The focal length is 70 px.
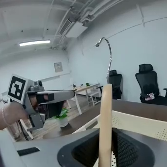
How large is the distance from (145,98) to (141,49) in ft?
3.838

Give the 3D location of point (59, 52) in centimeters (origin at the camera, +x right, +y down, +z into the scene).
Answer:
(-156.4, -188.2, 466.3)

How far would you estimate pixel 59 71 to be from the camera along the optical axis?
4751mm

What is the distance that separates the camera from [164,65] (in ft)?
3.016

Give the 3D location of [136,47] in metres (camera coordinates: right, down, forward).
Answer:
(1.199, -0.919, 1.397)

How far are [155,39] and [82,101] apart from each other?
339.8 cm

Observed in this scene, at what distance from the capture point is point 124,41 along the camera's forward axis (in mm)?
1655

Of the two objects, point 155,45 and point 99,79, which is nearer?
point 155,45

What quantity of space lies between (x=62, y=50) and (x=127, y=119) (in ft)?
17.224

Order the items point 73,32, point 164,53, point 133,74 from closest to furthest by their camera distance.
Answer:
1. point 164,53
2. point 133,74
3. point 73,32

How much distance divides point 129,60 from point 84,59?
211.6cm

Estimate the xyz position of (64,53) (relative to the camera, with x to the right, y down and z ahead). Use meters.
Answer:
(-1.245, -1.926, 4.860)

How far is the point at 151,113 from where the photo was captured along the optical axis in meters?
0.353

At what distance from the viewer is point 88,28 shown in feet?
9.098

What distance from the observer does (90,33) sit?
2.704m

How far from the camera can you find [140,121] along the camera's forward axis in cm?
21.8

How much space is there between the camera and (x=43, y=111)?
228mm

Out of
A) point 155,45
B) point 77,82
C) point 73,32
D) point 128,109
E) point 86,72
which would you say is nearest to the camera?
point 128,109

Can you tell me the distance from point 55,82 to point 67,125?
4.366 metres

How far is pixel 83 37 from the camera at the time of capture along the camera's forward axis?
3154 mm

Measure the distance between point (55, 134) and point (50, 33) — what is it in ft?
13.229

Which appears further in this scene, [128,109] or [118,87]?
[118,87]

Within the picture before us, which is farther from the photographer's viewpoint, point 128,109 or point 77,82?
point 77,82
